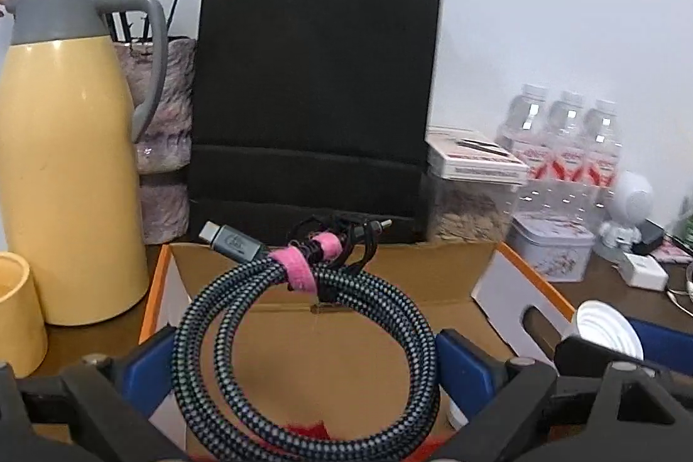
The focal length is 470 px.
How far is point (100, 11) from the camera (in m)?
0.328
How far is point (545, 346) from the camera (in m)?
0.359
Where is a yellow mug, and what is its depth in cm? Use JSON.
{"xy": [7, 308], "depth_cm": 29.1}
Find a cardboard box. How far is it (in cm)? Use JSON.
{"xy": [307, 363], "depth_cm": 37.9}
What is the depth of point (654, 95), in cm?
56.3
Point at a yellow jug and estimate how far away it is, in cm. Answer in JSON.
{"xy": [66, 124], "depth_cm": 32.7}
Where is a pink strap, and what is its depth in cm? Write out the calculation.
Pixel: (300, 275)
Edges: (282, 248), (313, 293)
Apparent span = √((313 - 282)² + (293 - 248)²) = 55 px
True span ≈ 2.0 cm
Depth = focal length · true span / apparent span = 470 · 2.0 / 55 = 17.1 cm
